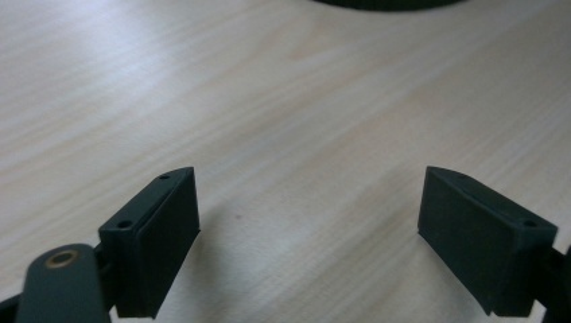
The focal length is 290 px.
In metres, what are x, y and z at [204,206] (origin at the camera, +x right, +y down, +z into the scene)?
(-0.032, 0.018, 0.115)

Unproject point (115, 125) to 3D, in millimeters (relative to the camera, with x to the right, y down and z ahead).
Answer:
(-79, -17, 134)

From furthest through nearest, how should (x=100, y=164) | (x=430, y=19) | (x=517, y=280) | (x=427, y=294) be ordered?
(x=430, y=19) → (x=100, y=164) → (x=427, y=294) → (x=517, y=280)

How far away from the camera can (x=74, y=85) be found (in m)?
0.147

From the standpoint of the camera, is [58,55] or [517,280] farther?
[58,55]

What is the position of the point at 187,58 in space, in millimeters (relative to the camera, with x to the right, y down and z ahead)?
(-53, -56, 157)

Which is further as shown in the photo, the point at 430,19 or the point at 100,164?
the point at 430,19

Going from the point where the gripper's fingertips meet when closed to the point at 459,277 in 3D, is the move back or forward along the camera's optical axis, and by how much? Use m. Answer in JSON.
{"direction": "back", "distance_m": 0.037}

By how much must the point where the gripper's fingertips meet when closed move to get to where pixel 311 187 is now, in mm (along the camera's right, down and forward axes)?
(1, 3, 5)

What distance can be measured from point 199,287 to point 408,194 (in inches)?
3.39

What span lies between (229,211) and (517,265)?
0.088m

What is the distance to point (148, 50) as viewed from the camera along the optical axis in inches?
6.31

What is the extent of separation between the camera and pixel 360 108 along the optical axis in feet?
0.458

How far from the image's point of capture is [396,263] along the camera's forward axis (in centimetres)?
10.4

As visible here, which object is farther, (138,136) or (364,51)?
(364,51)

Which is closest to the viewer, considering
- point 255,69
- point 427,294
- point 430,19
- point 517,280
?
point 517,280

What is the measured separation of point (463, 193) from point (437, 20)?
14.2 cm

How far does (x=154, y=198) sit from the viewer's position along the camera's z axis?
0.072 meters

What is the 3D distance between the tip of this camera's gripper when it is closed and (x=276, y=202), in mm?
16

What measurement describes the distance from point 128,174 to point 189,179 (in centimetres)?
5.2

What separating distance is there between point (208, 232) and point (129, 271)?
0.048 meters

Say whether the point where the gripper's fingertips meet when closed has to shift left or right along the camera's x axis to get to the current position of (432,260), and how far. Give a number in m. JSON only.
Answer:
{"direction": "right", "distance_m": 0.043}

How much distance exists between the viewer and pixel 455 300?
0.319 feet

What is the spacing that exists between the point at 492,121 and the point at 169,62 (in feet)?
0.537

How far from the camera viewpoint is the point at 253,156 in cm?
12.6

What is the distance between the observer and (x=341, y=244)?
4.22 inches

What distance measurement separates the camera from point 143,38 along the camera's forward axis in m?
0.165
